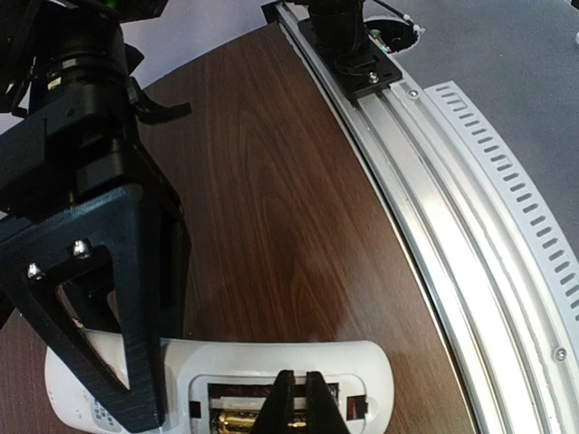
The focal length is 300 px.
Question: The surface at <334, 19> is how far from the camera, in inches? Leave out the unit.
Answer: 10.8

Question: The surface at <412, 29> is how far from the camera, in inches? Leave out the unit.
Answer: 12.7

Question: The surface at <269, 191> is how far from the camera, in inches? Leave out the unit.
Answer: 11.2

